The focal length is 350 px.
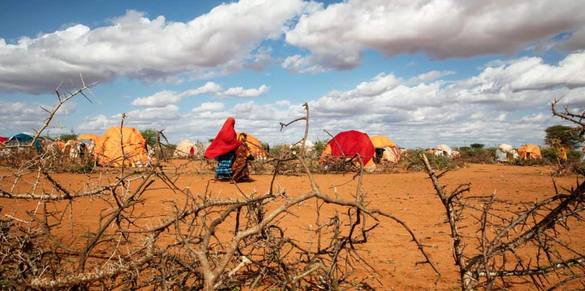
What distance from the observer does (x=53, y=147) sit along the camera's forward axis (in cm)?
300

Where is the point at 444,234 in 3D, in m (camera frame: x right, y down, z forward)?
(2.56, 1.51, 5.90)

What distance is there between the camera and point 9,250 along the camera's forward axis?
9.37ft

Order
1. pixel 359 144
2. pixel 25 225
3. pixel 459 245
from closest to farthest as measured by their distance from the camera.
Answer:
pixel 459 245 < pixel 25 225 < pixel 359 144

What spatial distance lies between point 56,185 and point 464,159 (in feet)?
85.0

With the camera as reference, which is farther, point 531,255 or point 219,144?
point 219,144

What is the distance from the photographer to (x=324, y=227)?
604 centimetres

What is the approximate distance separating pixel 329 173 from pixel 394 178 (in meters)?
3.48

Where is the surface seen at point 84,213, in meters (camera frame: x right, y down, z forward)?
(-4.07, 1.34, 6.84)

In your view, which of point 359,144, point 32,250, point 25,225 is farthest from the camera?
point 359,144

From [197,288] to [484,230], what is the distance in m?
2.08

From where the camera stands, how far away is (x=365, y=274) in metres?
4.06

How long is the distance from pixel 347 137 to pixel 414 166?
4.16 m

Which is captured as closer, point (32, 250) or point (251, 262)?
point (251, 262)

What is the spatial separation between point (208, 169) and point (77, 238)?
1204cm

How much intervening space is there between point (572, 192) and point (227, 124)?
1119 cm

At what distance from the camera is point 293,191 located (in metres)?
10.1

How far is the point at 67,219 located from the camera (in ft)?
20.5

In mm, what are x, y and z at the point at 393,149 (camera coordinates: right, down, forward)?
(6425, 271, 22125)

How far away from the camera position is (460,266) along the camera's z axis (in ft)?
7.05

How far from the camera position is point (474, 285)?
2238 millimetres

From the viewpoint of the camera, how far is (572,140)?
7.51 feet

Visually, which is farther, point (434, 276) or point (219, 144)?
point (219, 144)
